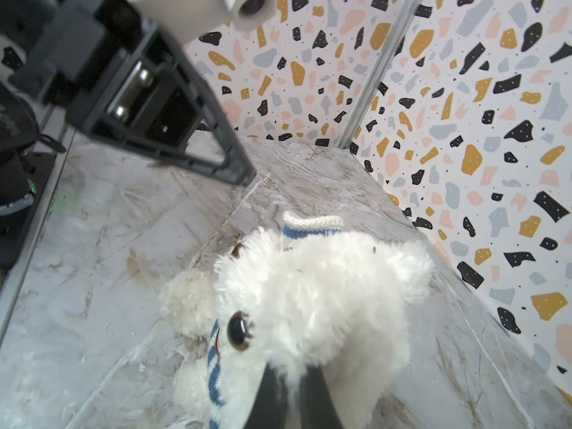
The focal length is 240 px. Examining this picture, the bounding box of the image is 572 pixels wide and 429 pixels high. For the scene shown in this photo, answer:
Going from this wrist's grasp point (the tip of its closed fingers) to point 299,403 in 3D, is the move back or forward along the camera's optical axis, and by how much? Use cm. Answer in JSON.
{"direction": "back", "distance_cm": 2.5}

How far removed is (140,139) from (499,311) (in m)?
0.677

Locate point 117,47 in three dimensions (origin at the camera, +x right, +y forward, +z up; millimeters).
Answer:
(-84, 122, 78)

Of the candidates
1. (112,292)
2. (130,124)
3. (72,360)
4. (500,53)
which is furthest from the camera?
(500,53)

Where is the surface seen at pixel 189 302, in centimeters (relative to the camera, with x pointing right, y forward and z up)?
(-10.7, 27.4, -9.2)

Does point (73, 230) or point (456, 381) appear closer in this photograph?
point (73, 230)

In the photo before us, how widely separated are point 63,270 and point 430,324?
1.734ft

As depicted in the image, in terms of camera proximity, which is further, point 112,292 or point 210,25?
point 112,292

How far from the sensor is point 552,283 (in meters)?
0.427

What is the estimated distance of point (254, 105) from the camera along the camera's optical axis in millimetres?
676

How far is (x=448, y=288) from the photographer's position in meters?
0.485

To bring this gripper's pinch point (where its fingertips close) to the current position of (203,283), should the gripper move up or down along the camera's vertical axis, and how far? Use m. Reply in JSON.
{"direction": "down", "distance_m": 0.025}

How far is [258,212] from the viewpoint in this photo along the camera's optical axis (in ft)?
1.508

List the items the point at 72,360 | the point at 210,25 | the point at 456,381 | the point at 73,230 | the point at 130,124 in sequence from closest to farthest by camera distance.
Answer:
1. the point at 130,124
2. the point at 210,25
3. the point at 72,360
4. the point at 73,230
5. the point at 456,381

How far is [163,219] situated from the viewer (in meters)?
0.381

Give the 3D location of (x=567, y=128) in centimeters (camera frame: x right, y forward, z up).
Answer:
(49.2, 40.7, 14.0)

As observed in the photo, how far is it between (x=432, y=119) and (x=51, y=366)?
0.784 m

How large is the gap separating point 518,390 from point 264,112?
2.492ft

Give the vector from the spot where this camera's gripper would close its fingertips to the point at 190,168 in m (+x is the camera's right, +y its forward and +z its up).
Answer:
(-0.056, 0.045, 0.074)

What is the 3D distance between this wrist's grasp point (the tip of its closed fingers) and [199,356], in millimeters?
222

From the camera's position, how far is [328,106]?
2.488ft

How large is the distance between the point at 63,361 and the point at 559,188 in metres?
0.743

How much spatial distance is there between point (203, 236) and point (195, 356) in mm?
162

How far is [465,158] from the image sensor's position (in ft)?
1.781

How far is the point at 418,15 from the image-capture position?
24.63 inches

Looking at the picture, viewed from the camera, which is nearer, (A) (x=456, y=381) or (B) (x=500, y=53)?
(A) (x=456, y=381)

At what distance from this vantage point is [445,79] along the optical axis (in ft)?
1.880
